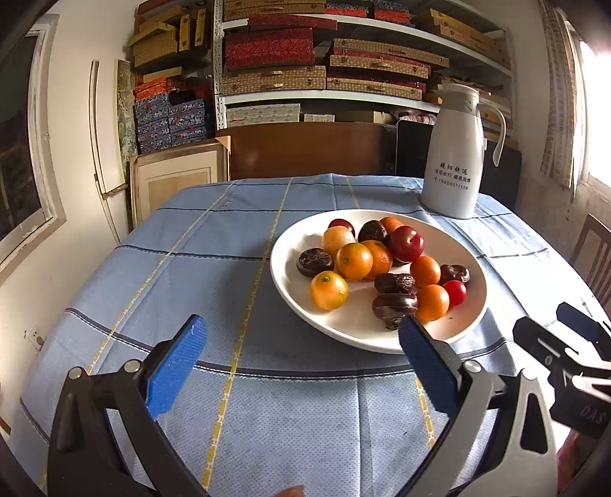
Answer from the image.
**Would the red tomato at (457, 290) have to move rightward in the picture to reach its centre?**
no

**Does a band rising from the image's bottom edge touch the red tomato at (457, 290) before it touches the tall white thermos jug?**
yes

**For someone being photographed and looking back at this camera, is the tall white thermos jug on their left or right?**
left

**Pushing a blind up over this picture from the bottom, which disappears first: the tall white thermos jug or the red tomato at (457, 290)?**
the red tomato

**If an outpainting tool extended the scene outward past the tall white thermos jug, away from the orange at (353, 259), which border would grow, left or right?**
right

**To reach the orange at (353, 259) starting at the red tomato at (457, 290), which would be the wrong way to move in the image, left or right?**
right

